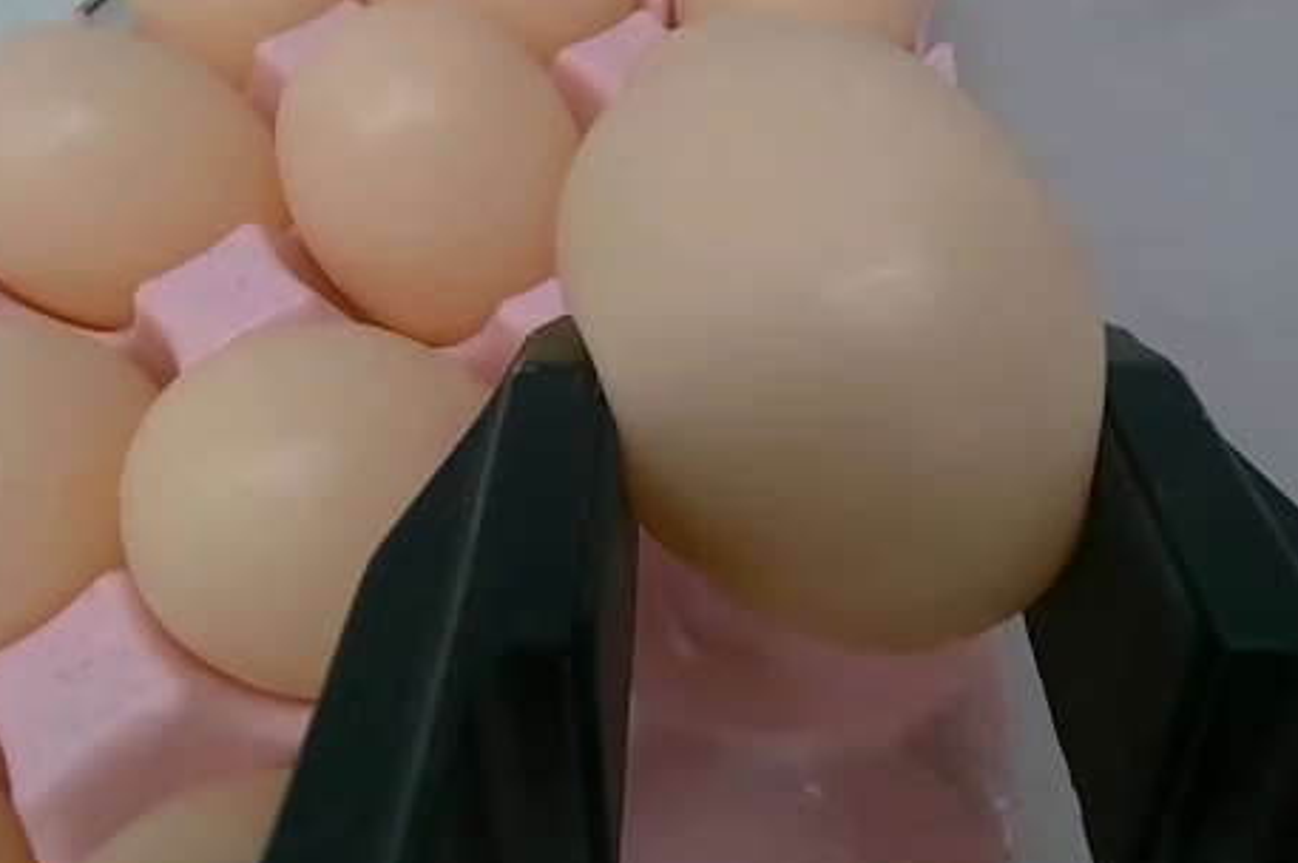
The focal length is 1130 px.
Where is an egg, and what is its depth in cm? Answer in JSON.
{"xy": [830, 296], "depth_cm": 7.0}
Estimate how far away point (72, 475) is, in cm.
11.1
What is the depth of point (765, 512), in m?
0.072
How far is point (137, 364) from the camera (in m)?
0.127
